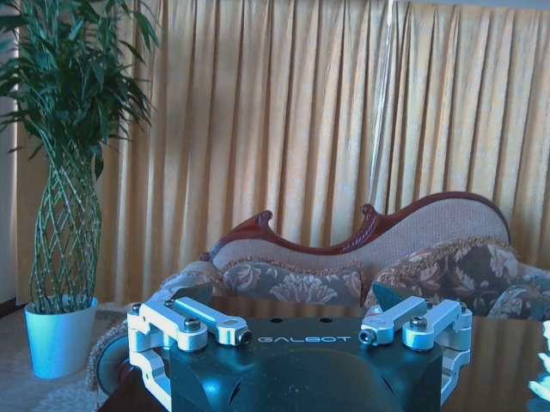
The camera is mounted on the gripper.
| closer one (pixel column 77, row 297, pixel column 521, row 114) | pixel column 77, row 297 |
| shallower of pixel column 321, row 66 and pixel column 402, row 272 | pixel column 402, row 272 |
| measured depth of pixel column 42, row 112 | 5.3 feet |
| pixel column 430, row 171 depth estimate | 8.0 feet |
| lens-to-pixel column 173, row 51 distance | 7.7 feet |
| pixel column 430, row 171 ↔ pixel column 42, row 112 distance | 7.9 feet |
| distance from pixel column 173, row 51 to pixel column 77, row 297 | 5.6 feet |
